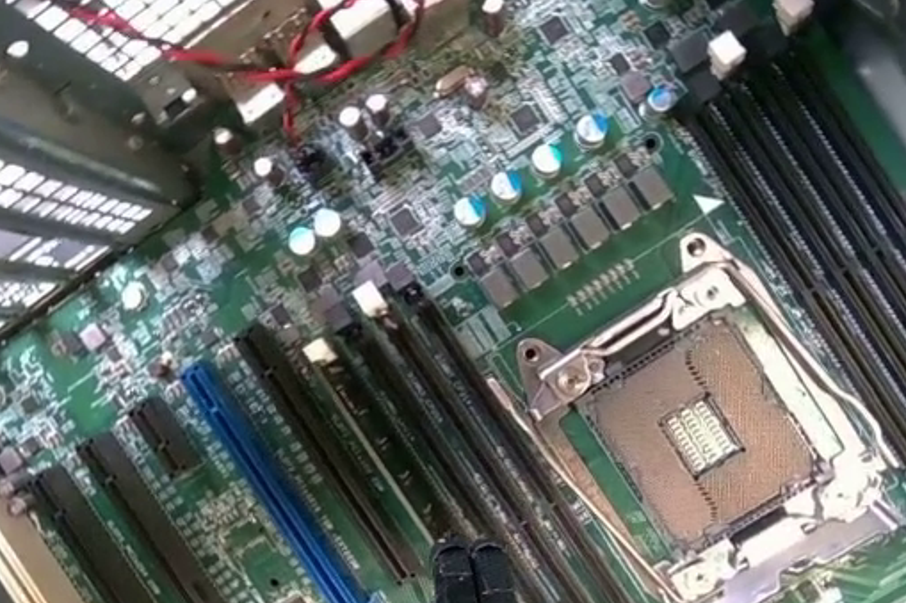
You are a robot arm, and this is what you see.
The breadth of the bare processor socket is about 7.7 centimetres.
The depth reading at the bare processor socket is 20.6 centimetres.
